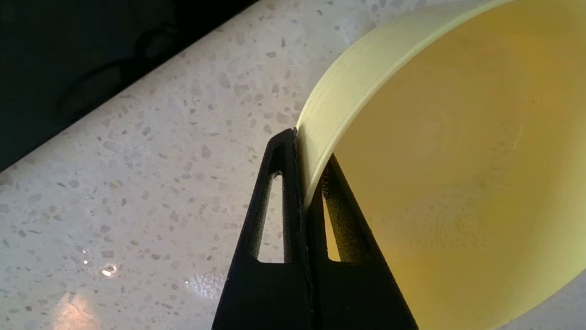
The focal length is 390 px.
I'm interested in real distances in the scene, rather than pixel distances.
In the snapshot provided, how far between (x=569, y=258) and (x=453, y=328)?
0.164 feet

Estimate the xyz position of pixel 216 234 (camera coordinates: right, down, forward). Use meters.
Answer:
(-0.032, 0.029, 0.163)

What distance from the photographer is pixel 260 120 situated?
0.15 metres

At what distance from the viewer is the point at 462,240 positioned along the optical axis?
173 millimetres

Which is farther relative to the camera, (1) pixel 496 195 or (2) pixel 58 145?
(1) pixel 496 195

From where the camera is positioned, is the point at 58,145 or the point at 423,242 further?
the point at 423,242

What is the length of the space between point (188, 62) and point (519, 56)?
12.0 centimetres

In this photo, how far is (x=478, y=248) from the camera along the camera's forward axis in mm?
170

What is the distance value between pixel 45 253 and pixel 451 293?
0.535 ft

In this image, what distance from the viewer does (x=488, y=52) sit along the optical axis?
152 mm

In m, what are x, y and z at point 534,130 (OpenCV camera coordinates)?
(0.094, -0.014, 0.162)

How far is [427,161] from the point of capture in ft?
0.57

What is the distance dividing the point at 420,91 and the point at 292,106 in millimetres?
52

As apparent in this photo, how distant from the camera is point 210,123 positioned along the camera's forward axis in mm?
141

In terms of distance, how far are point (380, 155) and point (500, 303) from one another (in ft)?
0.24

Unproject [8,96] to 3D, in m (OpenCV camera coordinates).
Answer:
(-0.091, -0.022, 0.117)

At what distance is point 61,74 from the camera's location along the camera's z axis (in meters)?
0.12

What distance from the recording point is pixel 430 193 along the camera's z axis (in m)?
0.18

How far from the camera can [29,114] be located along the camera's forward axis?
12.1cm
